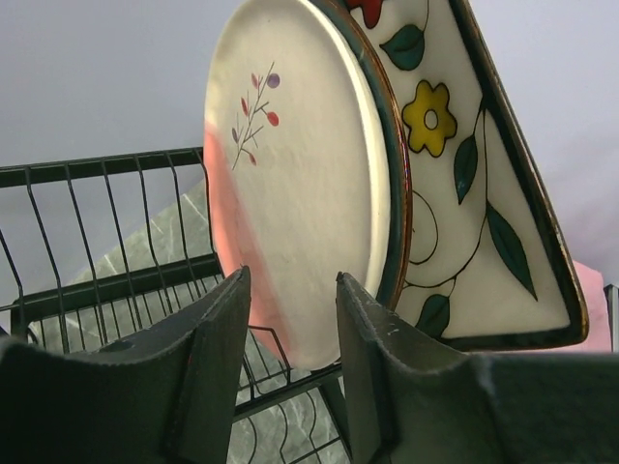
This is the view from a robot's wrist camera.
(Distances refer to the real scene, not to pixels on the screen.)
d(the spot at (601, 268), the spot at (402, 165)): 76 cm.
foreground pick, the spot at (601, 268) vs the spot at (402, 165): The spot at (402, 165).
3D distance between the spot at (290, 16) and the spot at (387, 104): 7 cm.
